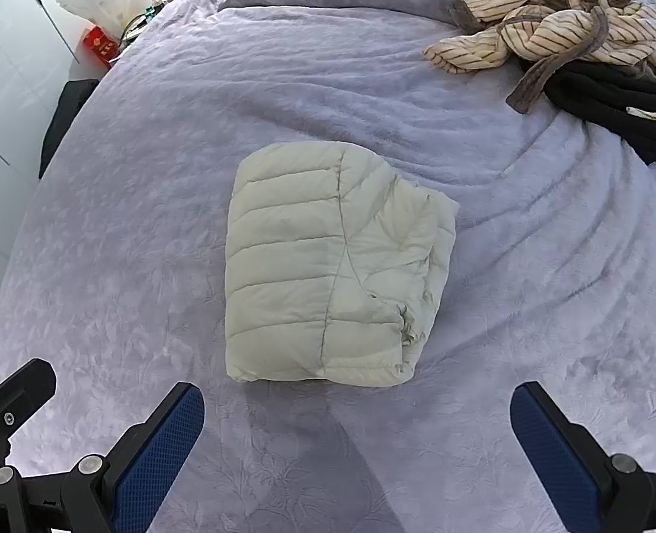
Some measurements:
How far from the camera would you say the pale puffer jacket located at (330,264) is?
The pale puffer jacket located at (330,264) lies at roughly 43.1 centimeters from the camera.
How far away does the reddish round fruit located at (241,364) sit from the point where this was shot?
I can't tell, because I don't see any reddish round fruit.
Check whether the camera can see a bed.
yes
